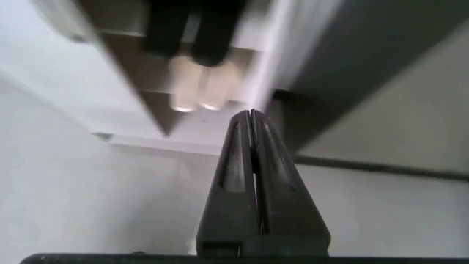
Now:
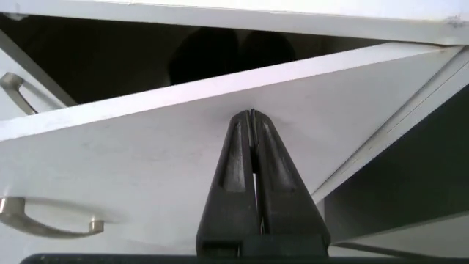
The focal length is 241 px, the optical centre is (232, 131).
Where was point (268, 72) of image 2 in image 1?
out of view
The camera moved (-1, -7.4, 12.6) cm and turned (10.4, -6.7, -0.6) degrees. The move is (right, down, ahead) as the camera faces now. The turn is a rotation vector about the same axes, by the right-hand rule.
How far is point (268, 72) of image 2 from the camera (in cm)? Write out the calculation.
Match in image 1: out of view, so can't triangulate
Estimated depth ≈ 14.2 cm
